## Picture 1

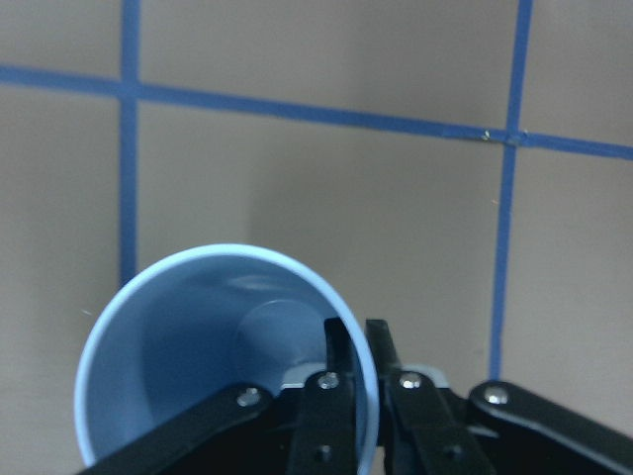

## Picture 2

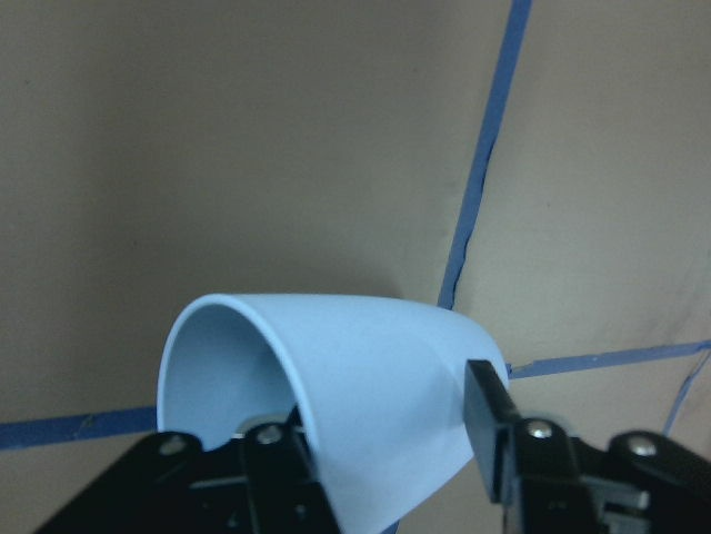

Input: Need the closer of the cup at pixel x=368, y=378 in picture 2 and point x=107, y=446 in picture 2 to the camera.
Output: the cup at pixel x=368, y=378 in picture 2
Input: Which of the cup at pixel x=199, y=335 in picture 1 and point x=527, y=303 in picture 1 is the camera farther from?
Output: point x=527, y=303 in picture 1
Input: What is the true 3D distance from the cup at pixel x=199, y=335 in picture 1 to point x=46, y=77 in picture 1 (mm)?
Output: 165 mm
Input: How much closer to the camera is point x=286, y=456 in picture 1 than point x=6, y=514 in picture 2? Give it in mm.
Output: 61 mm
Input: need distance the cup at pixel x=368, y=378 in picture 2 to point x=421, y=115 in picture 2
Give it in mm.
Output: 113 mm
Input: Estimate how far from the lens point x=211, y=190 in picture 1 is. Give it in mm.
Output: 273 mm
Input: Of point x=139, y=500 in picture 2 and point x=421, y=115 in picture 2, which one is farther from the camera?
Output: point x=421, y=115 in picture 2
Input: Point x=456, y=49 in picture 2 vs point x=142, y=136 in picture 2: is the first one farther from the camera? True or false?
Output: true
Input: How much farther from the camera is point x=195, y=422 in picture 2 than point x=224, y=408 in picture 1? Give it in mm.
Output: 80 mm
